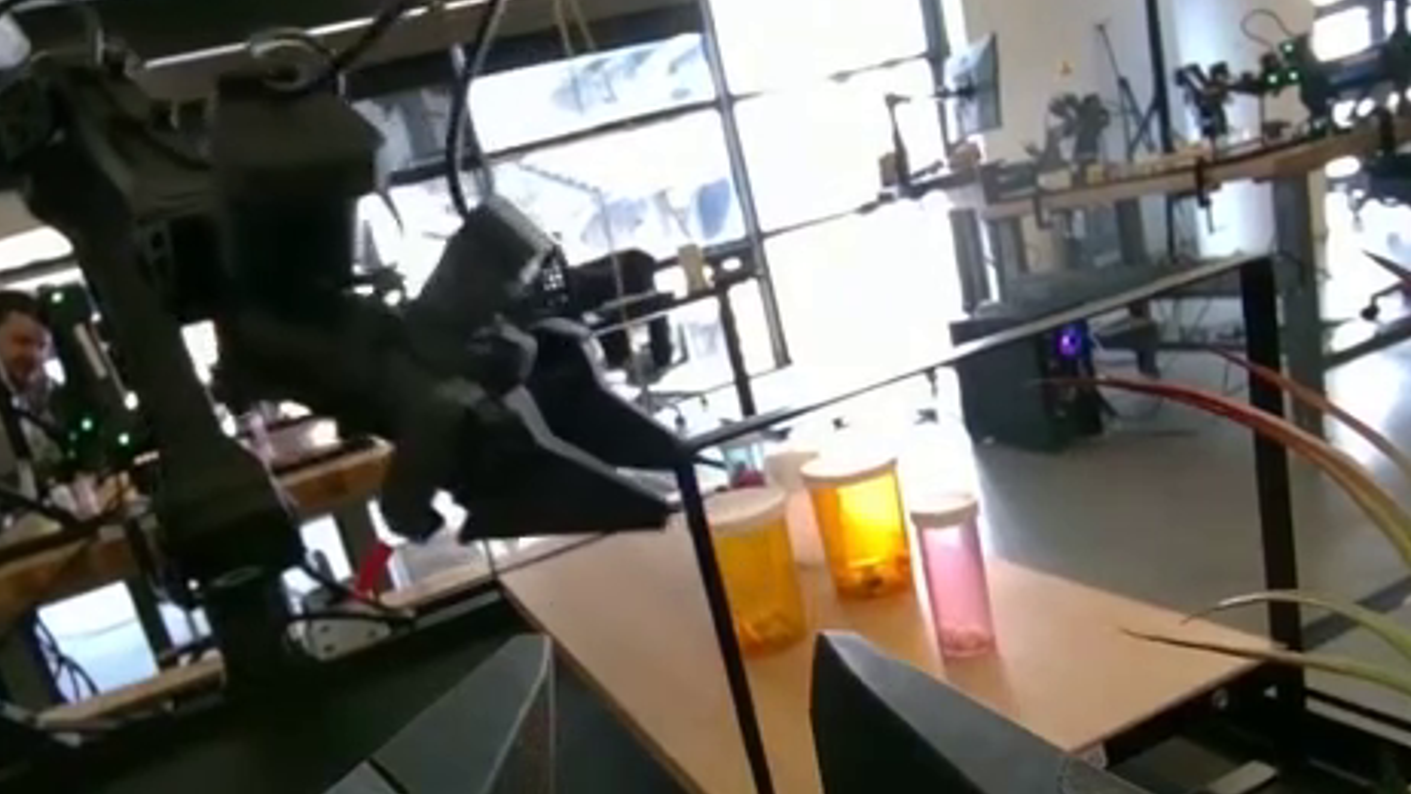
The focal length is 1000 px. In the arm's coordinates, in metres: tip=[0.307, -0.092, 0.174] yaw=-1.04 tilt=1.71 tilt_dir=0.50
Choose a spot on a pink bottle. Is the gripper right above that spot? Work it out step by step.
Pink bottle: pixel (945, 520)
Going straight down, the gripper lands: below the image
Gap right in the image ≈ 0.117 m
Gap up in the image ≈ 0.316 m
Image right, in the arm's axes = (cos(yaw), sin(yaw)) = (cos(-1.04), sin(-1.04)) = (0.506, -0.862)
Image up, in the arm's axes = (-sin(yaw), cos(yaw)) = (0.862, 0.506)
Move = gap right × image right + gap up × image up = 0.117 × (0.506, -0.862) + 0.316 × (0.862, 0.506) = (0.332, 0.059) m
Goal = tip + move = (0.307, -0.092) + (0.332, 0.059) = (0.639, -0.033) m
Length of the move = √(0.332² + 0.059²) = 0.337 m
Lined up (within 0.02 m)? 0.337 ≥ 0.02, so no
